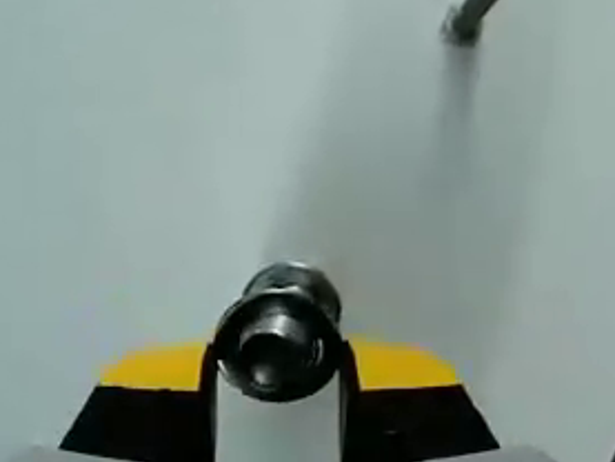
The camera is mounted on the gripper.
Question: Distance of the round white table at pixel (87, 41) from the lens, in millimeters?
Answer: 181

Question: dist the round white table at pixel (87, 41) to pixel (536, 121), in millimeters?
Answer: 199

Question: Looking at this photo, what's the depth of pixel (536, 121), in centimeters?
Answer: 17.3

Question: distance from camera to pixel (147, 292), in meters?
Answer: 0.189

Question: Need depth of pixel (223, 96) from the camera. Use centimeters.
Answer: 18.0

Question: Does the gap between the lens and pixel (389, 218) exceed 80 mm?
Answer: Yes

